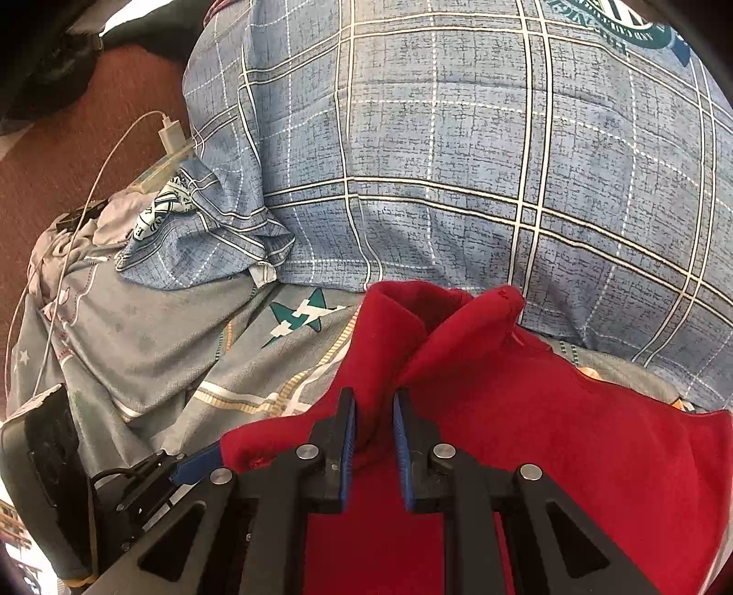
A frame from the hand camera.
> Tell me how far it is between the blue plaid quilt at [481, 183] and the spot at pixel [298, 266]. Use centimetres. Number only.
22.6
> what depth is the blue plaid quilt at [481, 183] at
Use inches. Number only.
7.5
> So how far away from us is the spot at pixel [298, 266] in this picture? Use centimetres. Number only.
33.1
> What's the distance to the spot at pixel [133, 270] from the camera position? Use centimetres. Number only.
24.4
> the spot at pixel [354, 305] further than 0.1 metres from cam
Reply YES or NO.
YES
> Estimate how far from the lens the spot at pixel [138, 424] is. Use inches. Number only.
7.7
